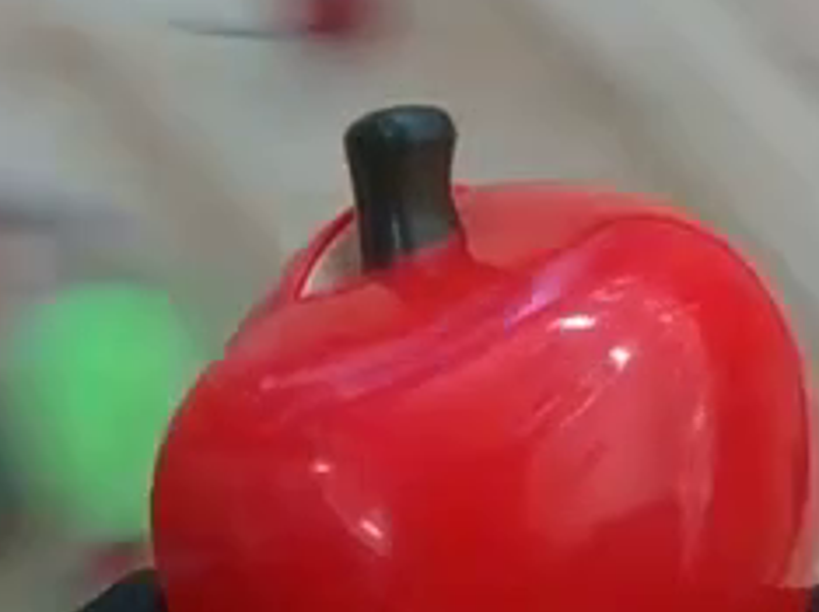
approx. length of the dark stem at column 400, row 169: 1.2 centimeters
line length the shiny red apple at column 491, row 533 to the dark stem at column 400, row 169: 3.0 centimeters
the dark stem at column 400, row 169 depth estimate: 9.0 centimeters
